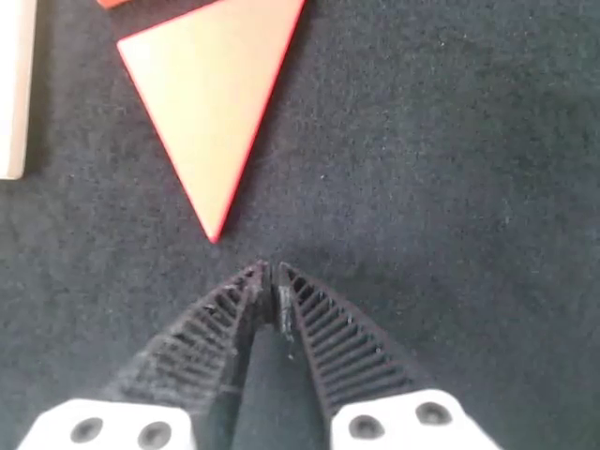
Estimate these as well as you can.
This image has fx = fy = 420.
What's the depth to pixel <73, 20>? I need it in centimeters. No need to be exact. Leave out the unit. 13
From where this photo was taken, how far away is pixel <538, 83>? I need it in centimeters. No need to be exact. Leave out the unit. 15
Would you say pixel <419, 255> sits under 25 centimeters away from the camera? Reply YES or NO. YES
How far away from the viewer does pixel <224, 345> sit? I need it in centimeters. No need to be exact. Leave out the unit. 9
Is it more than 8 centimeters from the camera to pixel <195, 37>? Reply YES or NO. YES
